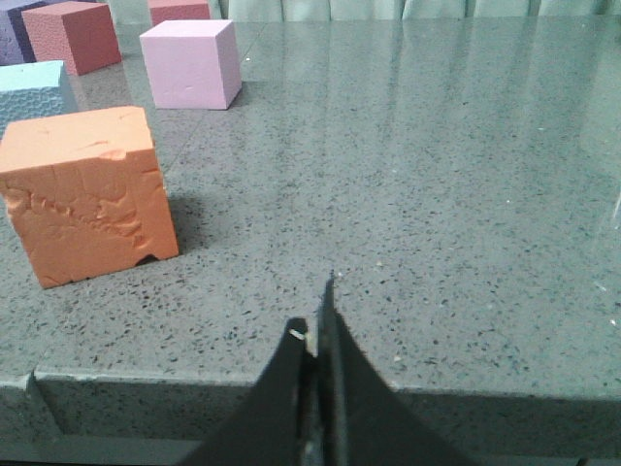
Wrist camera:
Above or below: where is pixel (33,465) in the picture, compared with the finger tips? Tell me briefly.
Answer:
In the picture, pixel (33,465) is below the finger tips.
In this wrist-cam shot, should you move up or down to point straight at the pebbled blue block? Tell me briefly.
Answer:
That's a move up.
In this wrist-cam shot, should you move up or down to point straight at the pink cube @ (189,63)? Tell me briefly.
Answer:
That's a move up.
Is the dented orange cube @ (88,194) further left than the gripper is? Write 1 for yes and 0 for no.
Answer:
1
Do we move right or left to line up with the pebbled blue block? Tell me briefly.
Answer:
The pebbled blue block? left.
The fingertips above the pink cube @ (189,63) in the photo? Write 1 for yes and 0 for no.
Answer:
0.
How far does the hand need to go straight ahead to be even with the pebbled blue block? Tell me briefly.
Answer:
Estimated 0.194 metres.
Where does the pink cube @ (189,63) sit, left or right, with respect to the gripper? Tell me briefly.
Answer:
My answer: left.
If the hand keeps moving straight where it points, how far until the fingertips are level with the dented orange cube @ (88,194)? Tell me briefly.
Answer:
0.099 metres.
